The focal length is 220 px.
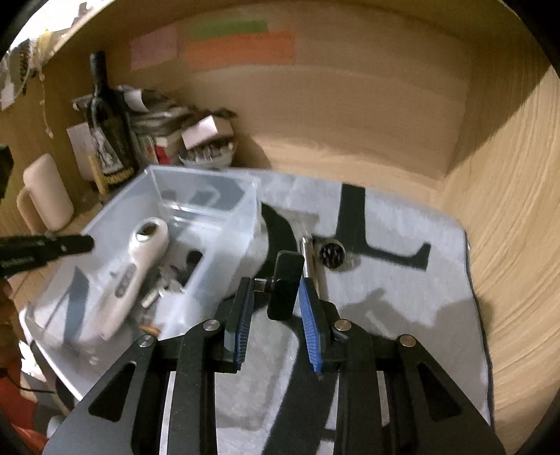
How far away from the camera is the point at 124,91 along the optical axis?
0.237 m

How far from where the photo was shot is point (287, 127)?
1.191 ft

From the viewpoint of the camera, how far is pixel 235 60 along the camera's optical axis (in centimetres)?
29.0

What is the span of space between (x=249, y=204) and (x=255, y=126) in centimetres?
23.1

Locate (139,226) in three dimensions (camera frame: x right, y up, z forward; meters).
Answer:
(-0.160, 0.007, 0.220)

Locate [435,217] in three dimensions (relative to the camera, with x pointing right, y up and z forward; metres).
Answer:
(0.252, 0.024, 0.269)

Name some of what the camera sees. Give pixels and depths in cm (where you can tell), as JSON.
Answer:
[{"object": "metal plug", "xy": [285, 286], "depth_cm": 12.6}, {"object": "short chrome stem", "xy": [308, 257]}]

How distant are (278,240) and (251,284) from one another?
154 millimetres

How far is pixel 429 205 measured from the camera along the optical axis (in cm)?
35.9

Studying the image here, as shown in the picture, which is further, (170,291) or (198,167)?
(198,167)

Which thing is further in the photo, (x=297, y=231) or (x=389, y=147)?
(x=389, y=147)

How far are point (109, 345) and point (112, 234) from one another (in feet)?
0.425

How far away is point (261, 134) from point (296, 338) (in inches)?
13.86

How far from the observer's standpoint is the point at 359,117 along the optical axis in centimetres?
31.2

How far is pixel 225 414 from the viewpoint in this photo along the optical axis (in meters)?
0.123

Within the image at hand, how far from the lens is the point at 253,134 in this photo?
1.270 ft

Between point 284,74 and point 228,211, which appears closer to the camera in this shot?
point 228,211

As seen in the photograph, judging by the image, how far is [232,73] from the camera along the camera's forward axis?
1.016ft
